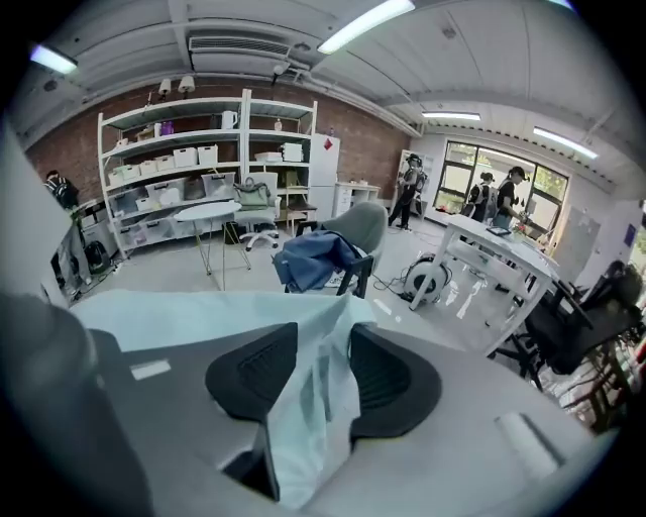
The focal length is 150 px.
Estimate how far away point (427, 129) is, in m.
3.432
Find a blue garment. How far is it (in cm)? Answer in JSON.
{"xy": [308, 259], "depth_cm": 67.6}
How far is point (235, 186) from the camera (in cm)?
175.0
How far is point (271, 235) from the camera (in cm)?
216.1
